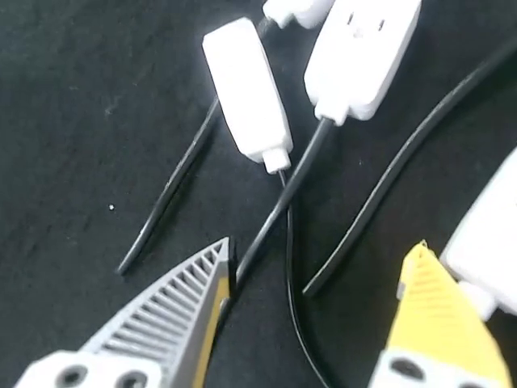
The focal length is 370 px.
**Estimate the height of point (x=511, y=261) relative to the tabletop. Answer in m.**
0.021

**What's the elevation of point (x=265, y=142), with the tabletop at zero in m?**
0.023

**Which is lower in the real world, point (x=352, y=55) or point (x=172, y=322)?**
point (x=352, y=55)

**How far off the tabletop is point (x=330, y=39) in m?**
0.020

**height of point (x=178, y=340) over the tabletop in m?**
0.068

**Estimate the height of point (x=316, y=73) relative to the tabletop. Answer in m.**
0.019

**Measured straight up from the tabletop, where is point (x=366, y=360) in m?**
0.000

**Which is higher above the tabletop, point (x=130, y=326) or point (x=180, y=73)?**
point (x=130, y=326)

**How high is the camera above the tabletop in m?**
0.149

